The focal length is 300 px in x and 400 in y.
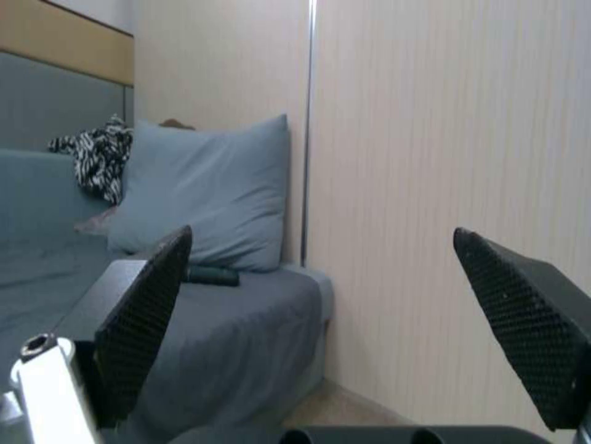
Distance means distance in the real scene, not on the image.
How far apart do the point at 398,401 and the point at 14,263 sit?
114.6 centimetres

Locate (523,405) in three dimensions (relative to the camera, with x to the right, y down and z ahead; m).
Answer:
(0.524, 0.319, 0.693)

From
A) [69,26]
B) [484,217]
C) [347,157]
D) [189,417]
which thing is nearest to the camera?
[189,417]

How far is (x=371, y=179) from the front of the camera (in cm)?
88.0

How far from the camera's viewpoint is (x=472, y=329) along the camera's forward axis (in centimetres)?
74.3

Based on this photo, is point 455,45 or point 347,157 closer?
point 455,45

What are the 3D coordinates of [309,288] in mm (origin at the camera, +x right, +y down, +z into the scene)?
(34, 145, 875)

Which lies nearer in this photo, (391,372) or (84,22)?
(391,372)

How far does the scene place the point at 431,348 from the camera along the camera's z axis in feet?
2.638

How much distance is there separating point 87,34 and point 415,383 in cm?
186.1

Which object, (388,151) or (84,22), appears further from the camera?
(84,22)

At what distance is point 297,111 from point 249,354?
0.634 meters

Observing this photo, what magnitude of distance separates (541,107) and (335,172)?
0.513m

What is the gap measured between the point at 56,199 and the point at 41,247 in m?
0.396

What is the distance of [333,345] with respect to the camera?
0.986 metres

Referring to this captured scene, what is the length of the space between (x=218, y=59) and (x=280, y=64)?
0.339 meters

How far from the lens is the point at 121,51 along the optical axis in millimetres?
1611

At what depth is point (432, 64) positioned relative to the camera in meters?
0.765

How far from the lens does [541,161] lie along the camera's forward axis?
64.8cm

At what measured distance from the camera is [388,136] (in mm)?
845

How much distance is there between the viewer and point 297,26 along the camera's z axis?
39.67 inches

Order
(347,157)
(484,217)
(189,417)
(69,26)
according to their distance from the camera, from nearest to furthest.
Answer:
1. (189,417)
2. (484,217)
3. (347,157)
4. (69,26)

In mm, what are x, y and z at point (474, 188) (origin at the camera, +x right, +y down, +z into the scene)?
(430, -61, 726)
